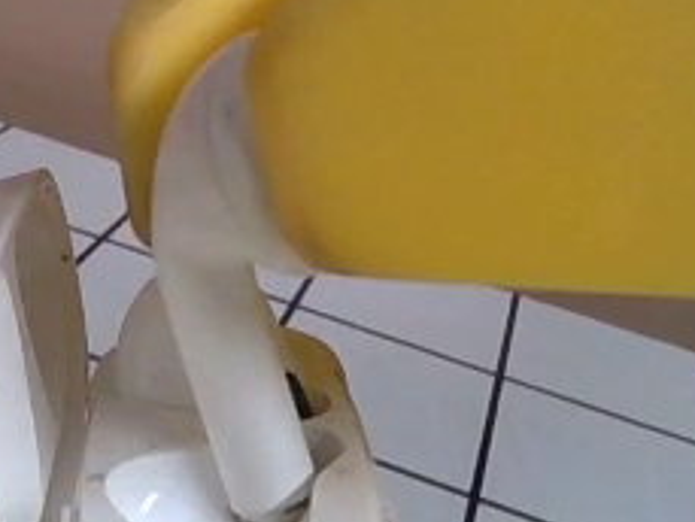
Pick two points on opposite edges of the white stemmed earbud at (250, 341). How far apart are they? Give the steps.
Actual size ≈ 2.6 cm
Endpoints: (184, 98), (295, 505)
Size in pixels = sqrt((295 - 184)^2 + (505 - 98)^2) = 422 px
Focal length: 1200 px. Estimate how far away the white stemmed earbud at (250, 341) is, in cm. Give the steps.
Distance from the camera = focal length * actual size / size in pixels = 1200 * 2.6 / 422 = 7.4 cm
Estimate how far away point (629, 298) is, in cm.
68.2
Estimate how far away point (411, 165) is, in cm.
6.7
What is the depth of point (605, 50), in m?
0.07
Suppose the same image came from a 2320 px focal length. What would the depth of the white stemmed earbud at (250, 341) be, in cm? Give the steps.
Distance from the camera = focal length * actual size / size in pixels = 2320 * 2.6 / 422 = 14.3 cm
